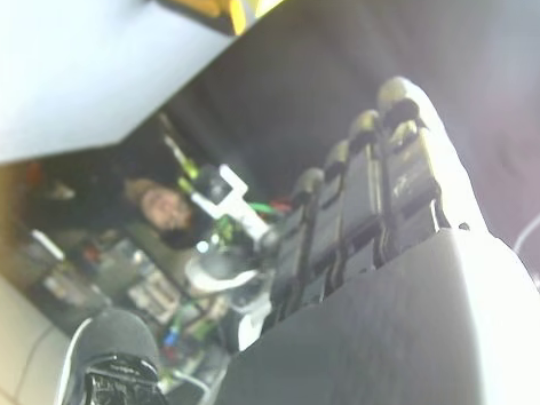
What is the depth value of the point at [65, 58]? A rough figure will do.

about 38 cm

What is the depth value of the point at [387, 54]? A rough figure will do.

about 80 cm

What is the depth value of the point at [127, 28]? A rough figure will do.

about 41 cm

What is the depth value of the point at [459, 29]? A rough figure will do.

about 72 cm

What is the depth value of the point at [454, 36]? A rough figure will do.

about 73 cm

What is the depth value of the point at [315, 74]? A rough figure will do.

about 88 cm

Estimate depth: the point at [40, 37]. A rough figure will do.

about 32 cm

